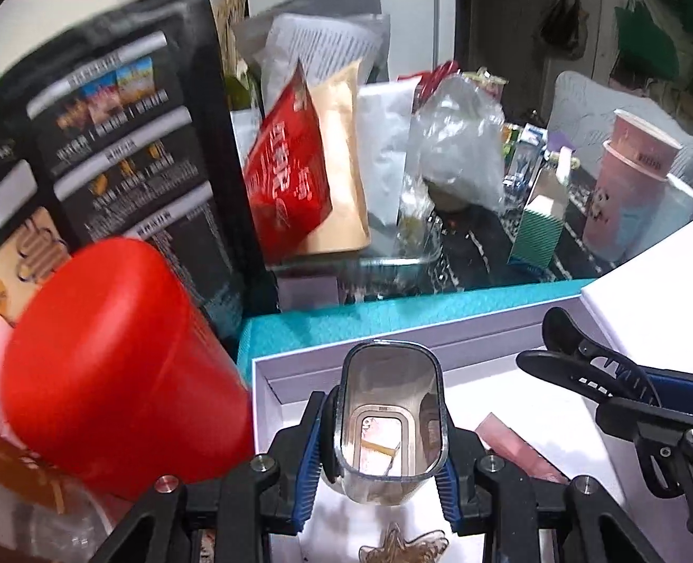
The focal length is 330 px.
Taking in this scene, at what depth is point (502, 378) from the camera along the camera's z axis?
0.672ft

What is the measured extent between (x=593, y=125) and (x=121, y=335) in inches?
32.35

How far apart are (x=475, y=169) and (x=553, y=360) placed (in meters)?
0.193

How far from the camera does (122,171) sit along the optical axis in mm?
139

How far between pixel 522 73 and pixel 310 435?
2.927 metres

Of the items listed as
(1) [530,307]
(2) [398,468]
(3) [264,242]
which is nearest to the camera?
(2) [398,468]

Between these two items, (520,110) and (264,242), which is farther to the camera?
(520,110)

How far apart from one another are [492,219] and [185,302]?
1.165 ft

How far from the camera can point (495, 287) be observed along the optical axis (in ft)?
0.938

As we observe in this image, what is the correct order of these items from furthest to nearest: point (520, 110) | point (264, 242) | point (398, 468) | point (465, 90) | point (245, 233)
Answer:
point (520, 110) → point (465, 90) → point (264, 242) → point (245, 233) → point (398, 468)

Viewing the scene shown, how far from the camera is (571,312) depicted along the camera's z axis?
7.56 inches

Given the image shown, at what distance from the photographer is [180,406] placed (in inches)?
3.99

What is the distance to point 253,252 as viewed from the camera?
0.756 ft

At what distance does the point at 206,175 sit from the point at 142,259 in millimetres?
91

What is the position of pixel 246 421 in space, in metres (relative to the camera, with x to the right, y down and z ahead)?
(-0.051, 0.068, 0.146)

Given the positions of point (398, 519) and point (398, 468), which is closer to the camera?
point (398, 468)

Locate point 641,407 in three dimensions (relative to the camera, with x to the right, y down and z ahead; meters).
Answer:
(0.114, 0.045, 0.079)

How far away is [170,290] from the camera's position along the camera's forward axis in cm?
10.8

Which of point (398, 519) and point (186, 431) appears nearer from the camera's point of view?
point (186, 431)

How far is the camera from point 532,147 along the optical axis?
390 millimetres

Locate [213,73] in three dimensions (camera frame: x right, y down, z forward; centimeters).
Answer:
(-7.9, -12.3, 14.9)

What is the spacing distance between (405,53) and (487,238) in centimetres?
63.3

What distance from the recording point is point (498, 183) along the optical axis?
0.253 meters
